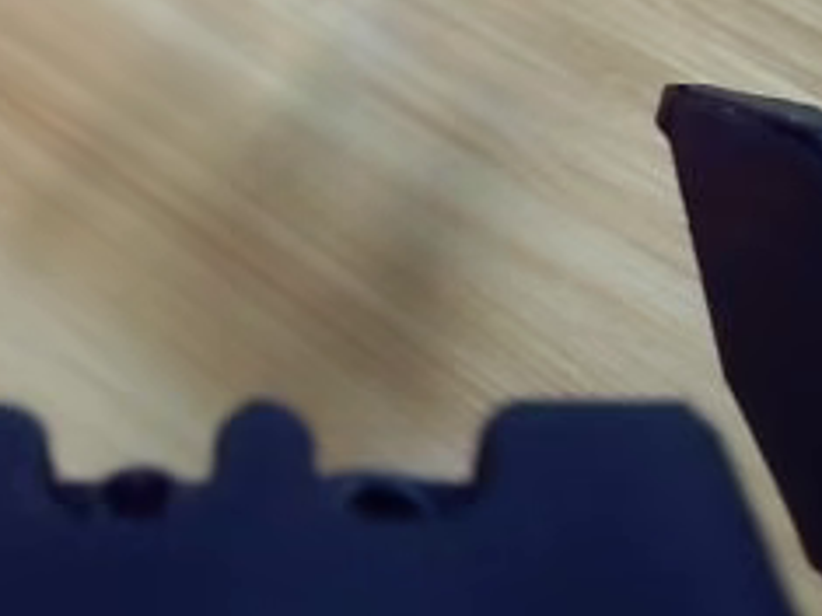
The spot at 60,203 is 0.0 cm above the work surface.
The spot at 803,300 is 19.0 cm above the work surface.
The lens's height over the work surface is 28.5 cm.
